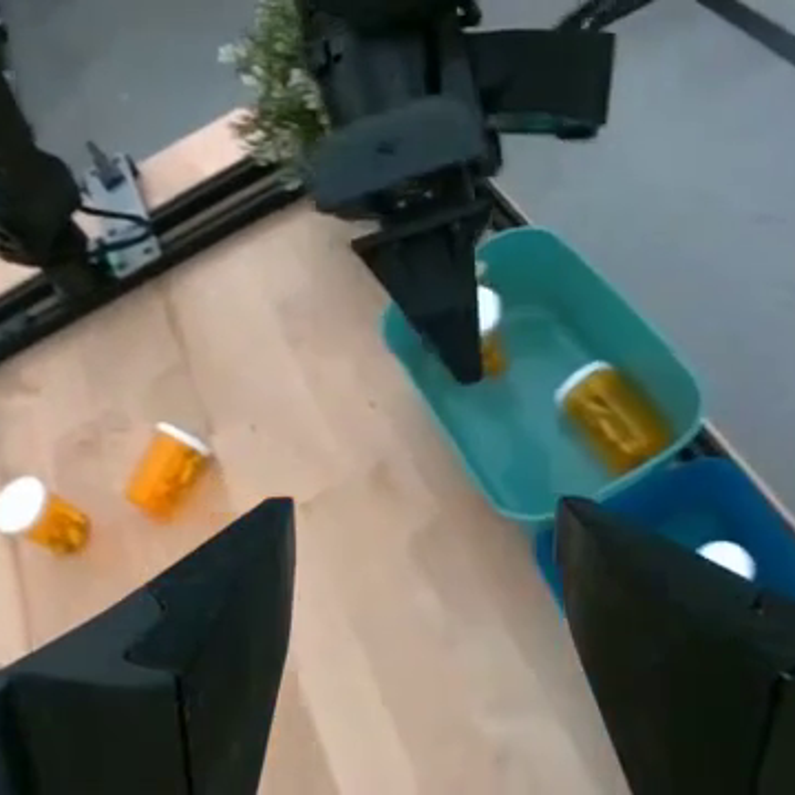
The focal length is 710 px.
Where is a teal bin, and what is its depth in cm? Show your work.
Location: (575, 323)
Opposite edges: (447, 438), (634, 312)
Apparent span = sqrt((634 - 447)^2 + (438 - 312)^2) = 225 px
True span ≈ 15.8 cm
Depth = focal length * true span / apparent span = 710 * 15.8 / 225 = 49.9 cm
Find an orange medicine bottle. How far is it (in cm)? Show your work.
Location: (603, 405)
Opposite edges: (586, 436), (641, 392)
Apparent span = sqrt((641 - 586)^2 + (436 - 392)^2) = 70 px
True span ≈ 4.6 cm
Depth = focal length * true span / apparent span = 710 * 4.6 / 70 = 46.7 cm
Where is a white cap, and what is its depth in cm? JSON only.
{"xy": [20, 504], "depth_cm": 53.7}
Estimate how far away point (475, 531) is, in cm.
49.6
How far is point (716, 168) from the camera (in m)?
1.622
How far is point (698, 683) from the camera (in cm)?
6.9
